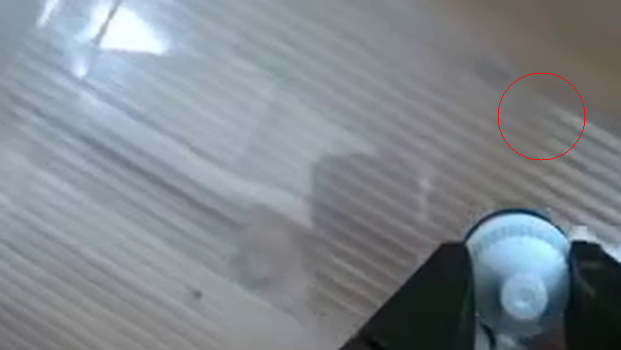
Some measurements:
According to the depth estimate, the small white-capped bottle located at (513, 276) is 3.9 inches from the camera.
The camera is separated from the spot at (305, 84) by 6.2 inches.
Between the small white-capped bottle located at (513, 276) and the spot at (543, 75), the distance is 2.3 inches.
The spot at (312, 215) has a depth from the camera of 6.3 inches.
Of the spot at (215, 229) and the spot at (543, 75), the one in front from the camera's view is the spot at (543, 75).
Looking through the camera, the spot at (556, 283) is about 3.9 inches away.
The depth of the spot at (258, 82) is 6.3 inches.
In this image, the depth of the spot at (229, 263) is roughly 6.5 inches.
